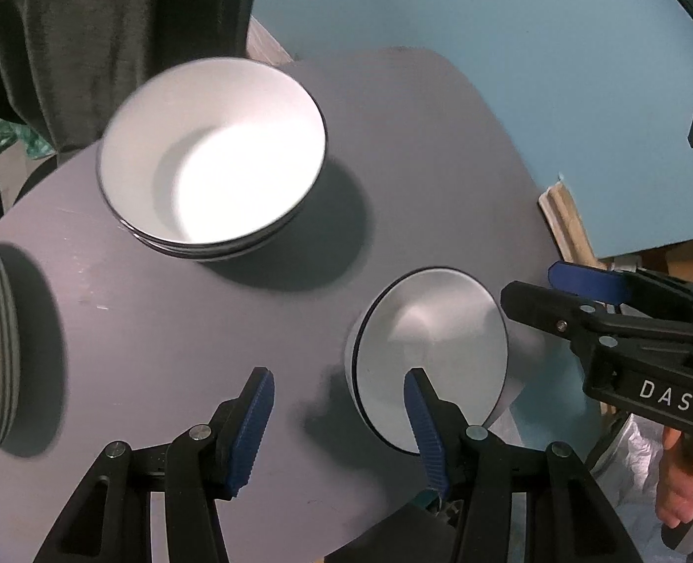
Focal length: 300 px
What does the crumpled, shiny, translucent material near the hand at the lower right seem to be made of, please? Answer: It seems to be made of thin plastic.
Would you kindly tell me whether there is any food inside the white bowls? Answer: No, the white bowls in view appear to be empty.
how far away is the grey table at <166, 318> from the camera in this shot
Report lengths in meters. Tell me briefly. Answer: Close to 0.161 m.
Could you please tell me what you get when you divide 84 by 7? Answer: Dividing 84 by 7 gives 12.
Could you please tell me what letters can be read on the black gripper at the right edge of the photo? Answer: The visible letters read "DAS", and the marking is cut off by the edge of the photo.
